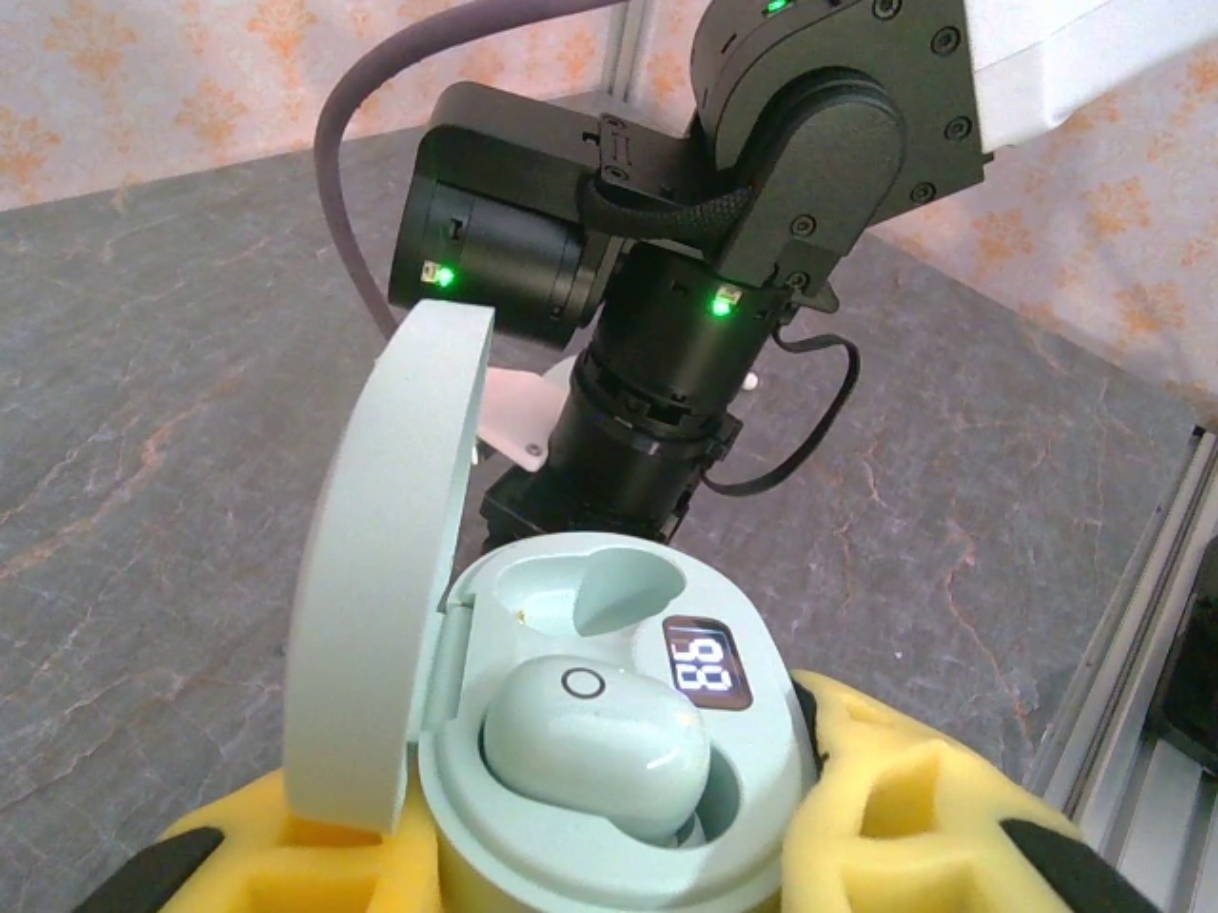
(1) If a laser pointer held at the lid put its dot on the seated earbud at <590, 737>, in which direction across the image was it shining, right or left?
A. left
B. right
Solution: B
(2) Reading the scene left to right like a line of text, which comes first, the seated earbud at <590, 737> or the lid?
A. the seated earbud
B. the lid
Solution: B
